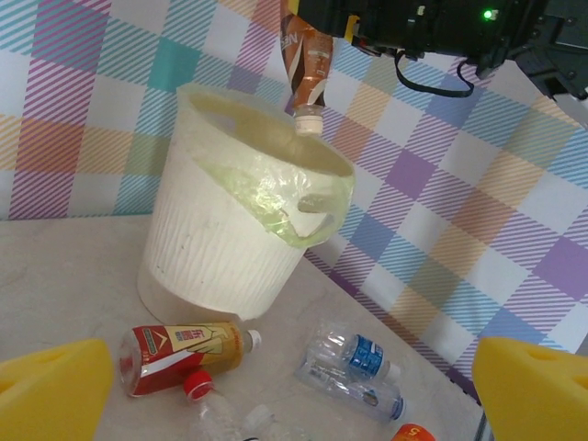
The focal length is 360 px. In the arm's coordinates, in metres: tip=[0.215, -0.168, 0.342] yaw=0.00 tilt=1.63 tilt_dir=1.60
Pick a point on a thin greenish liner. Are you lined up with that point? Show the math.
Thin greenish liner: pixel (266, 207)
Where the gripper would land, going straight down: below the picture
Offset right in the picture ≈ 0.004 m
Offset up in the picture ≈ 0.312 m
Picture right, in the arm's axes = (cos(yaw), sin(yaw)) = (cos(0.00), sin(0.00)) = (1.000, 0.000)
Picture up, in the arm's axes = (-sin(yaw), cos(yaw)) = (0.000, 1.000)
Move = offset right × picture right + offset up × picture up = 0.004 × (1.000, 0.000) + 0.312 × (0.000, 1.000) = (0.004, 0.312) m
New position = tip + move = (0.215, -0.168) + (0.004, 0.312) = (0.219, 0.144) m
Length of the move = √(0.004² + 0.312²) = 0.312 m
Lined up (within 0.02 m)? 0.312 ≥ 0.02, so no
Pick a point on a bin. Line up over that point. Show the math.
Bin: pixel (220, 248)
Where the gripper would land, going straight down: below the picture
Offset right in the picture ≈ -0.025 m
Offset up in the picture ≈ 0.327 m
Picture right, in the arm's axes = (cos(yaw), sin(yaw)) = (cos(0.00), sin(0.00)) = (1.000, 0.000)
Picture up, in the arm's axes = (-sin(yaw), cos(yaw)) = (0.000, 1.000)
Move = offset right × picture right + offset up × picture up = -0.025 × (1.000, 0.000) + 0.327 × (0.000, 1.000) = (-0.025, 0.327) m
New position = tip + move = (0.215, -0.168) + (-0.025, 0.327) = (0.190, 0.159) m
Length of the move = √((-0.025)² + 0.327²) = 0.328 m
Lined up before the move (within 0.02 m)? 0.328 ≥ 0.02, so no
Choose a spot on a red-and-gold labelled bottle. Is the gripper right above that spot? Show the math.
Red-and-gold labelled bottle: pixel (185, 354)
Where the gripper would land, going straight down: below the picture
Offset right in the picture ≈ -0.017 m
Offset up in the picture ≈ 0.255 m
Picture right, in the arm's axes = (cos(yaw), sin(yaw)) = (cos(0.00), sin(0.00)) = (1.000, 0.000)
Picture up, in the arm's axes = (-sin(yaw), cos(yaw)) = (0.000, 1.000)
Move = offset right × picture right + offset up × picture up = -0.017 × (1.000, 0.000) + 0.255 × (0.000, 1.000) = (-0.017, 0.255) m
New position = tip + move = (0.215, -0.168) + (-0.017, 0.255) = (0.198, 0.087) m
Length of the move = √((-0.017)² + 0.255²) = 0.256 m
Lined up (within 0.02 m)? 0.256 ≥ 0.02, so no
